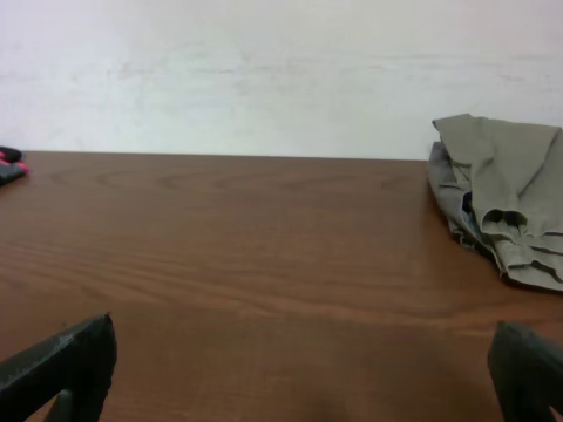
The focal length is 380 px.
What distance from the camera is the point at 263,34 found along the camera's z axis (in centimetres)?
55.3

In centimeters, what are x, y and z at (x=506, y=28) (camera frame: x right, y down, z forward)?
(29.3, -23.8, 47.5)

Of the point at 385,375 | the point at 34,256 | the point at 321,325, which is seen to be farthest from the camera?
the point at 34,256

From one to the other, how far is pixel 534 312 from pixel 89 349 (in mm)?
344

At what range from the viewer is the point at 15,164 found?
2.174 ft

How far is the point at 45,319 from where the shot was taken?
354 millimetres

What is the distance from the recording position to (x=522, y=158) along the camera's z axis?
0.396 metres

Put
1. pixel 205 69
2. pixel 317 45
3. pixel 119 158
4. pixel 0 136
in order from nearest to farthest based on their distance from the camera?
1. pixel 317 45
2. pixel 205 69
3. pixel 119 158
4. pixel 0 136

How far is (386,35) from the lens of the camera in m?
0.514

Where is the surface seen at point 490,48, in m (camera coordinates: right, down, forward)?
(0.281, -0.218, 0.490)

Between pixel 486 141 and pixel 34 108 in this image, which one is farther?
pixel 34 108

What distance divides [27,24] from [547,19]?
77.0 cm

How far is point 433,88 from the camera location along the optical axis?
532 mm

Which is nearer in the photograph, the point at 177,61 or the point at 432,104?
the point at 432,104

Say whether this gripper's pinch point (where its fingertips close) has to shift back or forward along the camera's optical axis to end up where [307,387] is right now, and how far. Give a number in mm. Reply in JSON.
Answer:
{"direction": "forward", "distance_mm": 176}

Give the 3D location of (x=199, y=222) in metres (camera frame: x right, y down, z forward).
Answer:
(-0.101, 0.014, 0.480)

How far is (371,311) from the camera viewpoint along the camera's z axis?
1.073 ft

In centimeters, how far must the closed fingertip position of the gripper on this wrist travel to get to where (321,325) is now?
23.5

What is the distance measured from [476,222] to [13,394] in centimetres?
35.6

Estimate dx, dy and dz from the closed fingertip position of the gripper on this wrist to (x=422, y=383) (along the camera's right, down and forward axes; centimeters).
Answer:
(9.5, 8.8, 16.9)

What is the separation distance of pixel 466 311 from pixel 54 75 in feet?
2.374

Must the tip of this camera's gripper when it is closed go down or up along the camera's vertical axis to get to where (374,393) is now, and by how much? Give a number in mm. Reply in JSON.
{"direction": "down", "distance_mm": 93}

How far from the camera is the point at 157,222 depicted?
48.8 cm

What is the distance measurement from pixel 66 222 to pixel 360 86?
44.5 cm

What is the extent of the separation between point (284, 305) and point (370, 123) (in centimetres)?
35.0

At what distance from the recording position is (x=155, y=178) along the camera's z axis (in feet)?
1.978

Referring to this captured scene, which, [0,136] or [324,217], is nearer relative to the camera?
[324,217]
